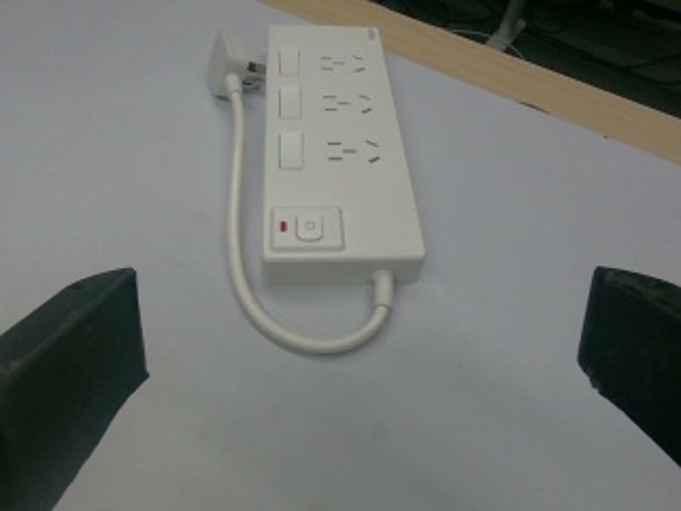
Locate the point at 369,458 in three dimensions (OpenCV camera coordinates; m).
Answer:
(0.013, 0.091, 0.207)

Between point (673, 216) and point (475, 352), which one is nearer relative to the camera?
point (475, 352)

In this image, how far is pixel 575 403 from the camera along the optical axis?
9.13 inches

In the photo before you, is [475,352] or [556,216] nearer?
[475,352]

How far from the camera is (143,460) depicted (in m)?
0.196

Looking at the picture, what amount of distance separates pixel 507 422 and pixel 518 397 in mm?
15

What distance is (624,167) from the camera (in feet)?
1.077

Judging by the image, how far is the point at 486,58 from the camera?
1.402ft

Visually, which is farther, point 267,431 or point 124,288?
point 267,431

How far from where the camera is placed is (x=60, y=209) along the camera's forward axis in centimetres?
26.4

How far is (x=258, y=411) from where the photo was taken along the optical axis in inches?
8.38

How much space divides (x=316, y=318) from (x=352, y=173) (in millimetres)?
87

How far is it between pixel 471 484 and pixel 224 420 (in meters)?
0.114

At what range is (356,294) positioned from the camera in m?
0.252

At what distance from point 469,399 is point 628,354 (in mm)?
153

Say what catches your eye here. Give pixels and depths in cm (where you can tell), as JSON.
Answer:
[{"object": "stiff cord", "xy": [235, 213]}, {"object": "white power strip", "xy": [343, 160], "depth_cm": 27.3}]

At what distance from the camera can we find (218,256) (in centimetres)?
25.7

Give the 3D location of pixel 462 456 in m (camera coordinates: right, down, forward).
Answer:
(0.055, 0.091, 0.212)
